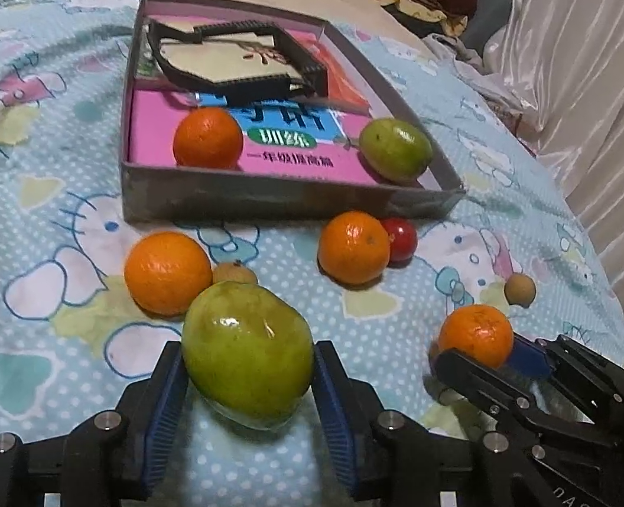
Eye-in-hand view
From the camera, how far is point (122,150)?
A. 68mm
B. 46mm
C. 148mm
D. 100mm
C
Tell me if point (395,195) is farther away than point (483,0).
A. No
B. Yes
A
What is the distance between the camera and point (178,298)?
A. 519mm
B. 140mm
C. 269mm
B
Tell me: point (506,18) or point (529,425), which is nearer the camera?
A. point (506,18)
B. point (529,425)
B
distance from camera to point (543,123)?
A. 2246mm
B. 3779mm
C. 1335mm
C
